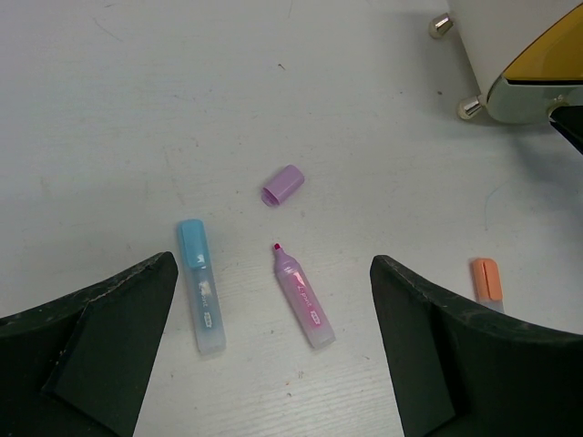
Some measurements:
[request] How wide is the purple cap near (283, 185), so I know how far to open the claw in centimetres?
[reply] 2.6
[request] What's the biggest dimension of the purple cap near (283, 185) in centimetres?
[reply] 4.8
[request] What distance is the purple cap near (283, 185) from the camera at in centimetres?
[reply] 34.9
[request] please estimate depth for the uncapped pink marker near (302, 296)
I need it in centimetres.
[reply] 32.7
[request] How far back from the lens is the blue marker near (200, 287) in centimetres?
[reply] 31.2
